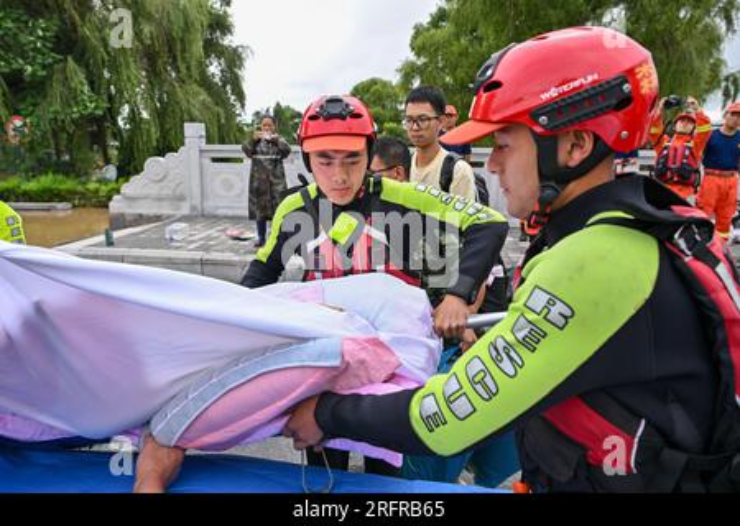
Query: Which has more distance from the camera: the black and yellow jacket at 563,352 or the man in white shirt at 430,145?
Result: The man in white shirt
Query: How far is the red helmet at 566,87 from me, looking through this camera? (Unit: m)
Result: 1.18 m
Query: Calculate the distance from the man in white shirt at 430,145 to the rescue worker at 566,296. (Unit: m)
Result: 2.34 m
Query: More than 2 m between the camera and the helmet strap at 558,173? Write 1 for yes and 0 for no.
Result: 0
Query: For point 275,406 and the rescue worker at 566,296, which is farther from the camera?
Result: Point 275,406
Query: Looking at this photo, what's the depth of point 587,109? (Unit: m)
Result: 1.18 m
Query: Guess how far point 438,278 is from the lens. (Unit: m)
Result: 2.10 m
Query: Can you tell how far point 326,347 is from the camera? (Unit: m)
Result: 1.33 m
